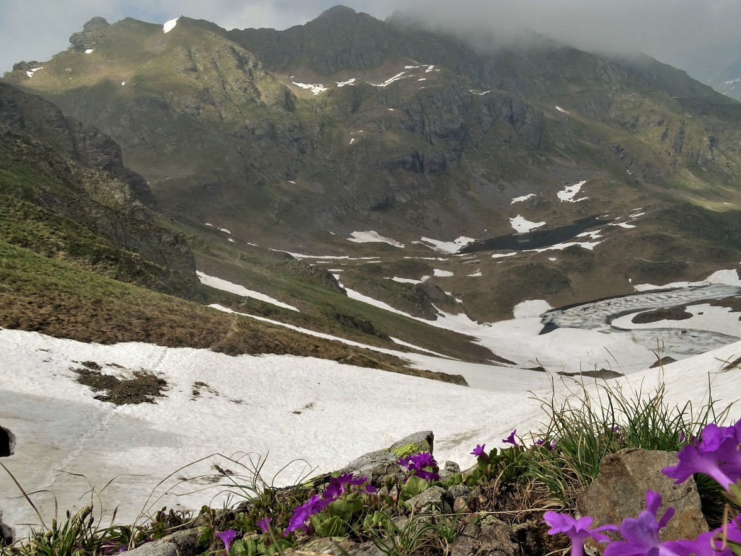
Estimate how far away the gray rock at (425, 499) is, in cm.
322.8
